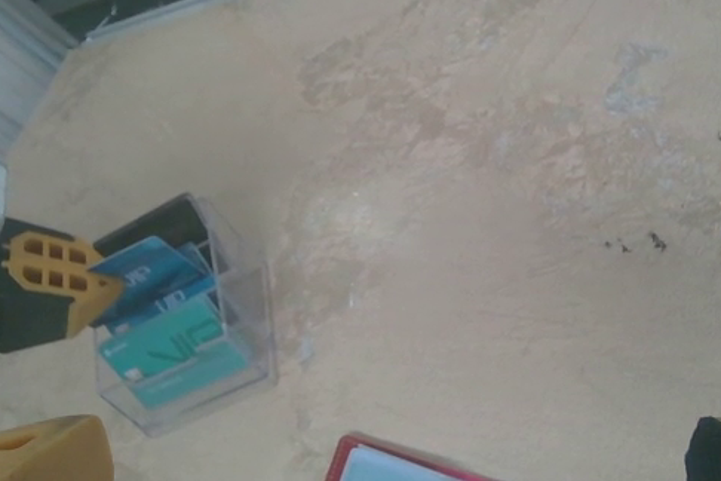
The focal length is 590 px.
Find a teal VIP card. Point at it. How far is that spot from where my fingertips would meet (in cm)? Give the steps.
Where the fingertips would meet: at (399, 444), depth ≈ 9.4 cm
Teal VIP card: at (177, 352), depth ≈ 37.3 cm
Forward = object depth − fingertip depth = 37.3 − 9.4 = 27.9 cm
Right of the fingertips ≈ -14.1 cm
Down from the fingertips ≈ 4.2 cm
Total distance = √(forward² + right² + down²) = √(27.9² + (-14.1)² + 4.2²) = 31.5 cm
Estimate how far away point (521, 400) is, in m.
0.295
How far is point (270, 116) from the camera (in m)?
0.513
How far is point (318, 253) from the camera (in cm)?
40.6
